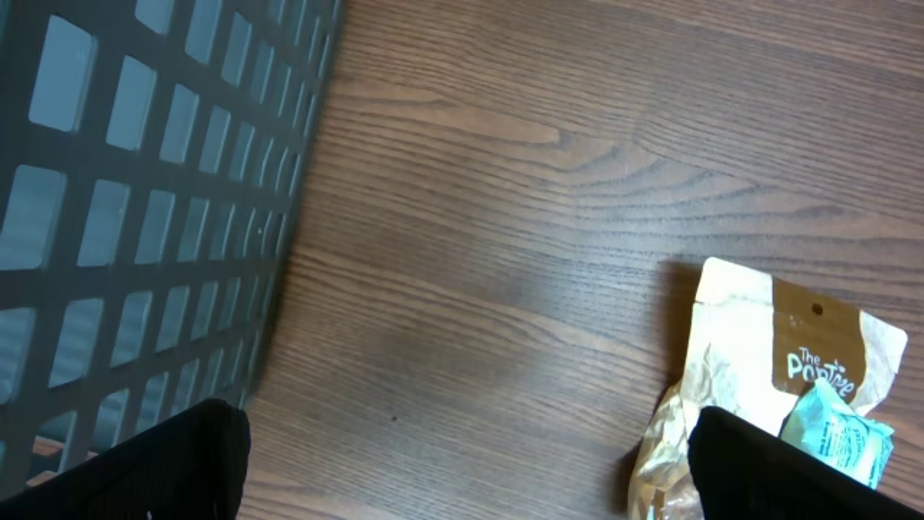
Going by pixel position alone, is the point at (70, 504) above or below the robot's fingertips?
Below.
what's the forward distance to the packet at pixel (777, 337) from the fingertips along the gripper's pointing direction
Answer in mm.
144 mm.
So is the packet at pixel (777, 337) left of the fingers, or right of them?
Right.
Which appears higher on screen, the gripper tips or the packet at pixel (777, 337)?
The packet at pixel (777, 337).
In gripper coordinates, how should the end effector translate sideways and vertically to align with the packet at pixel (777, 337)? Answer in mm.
Right 176 mm and down 80 mm.
